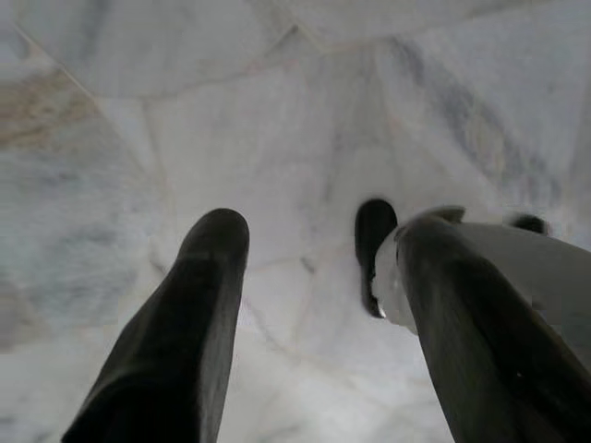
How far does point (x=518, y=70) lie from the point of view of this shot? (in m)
0.597 m

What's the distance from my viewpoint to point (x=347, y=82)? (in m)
0.606 m

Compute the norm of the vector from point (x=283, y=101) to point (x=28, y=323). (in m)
0.597 m

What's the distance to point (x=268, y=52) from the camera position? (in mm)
604 mm

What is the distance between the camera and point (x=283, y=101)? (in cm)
61.2 cm

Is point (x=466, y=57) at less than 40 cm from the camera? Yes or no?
no

